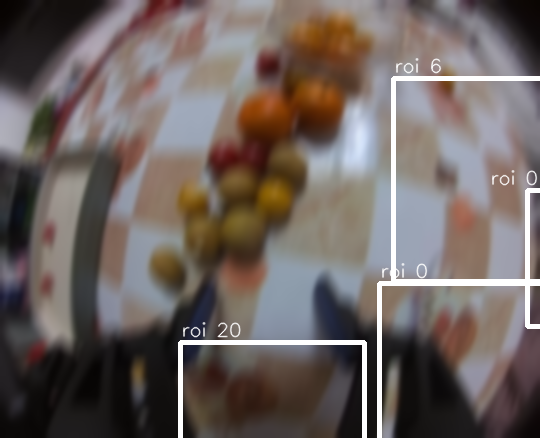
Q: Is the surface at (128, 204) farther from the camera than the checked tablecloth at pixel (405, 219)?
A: yes
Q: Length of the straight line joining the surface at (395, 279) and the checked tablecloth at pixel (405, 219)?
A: 4.1 cm
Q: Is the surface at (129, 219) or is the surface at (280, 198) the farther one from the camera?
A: the surface at (129, 219)
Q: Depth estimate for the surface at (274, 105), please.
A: 11.2 cm
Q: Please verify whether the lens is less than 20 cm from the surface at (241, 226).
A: yes
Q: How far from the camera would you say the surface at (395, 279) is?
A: 11.5 cm
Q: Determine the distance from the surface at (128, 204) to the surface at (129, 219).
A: 1.4 cm
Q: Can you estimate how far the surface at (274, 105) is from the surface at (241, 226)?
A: 7.8 cm
